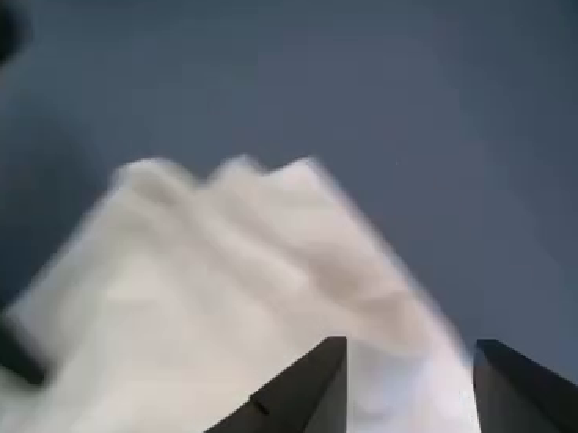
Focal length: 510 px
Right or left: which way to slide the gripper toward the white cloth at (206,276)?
left
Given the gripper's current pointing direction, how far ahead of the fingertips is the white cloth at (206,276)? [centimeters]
approximately 8.3cm
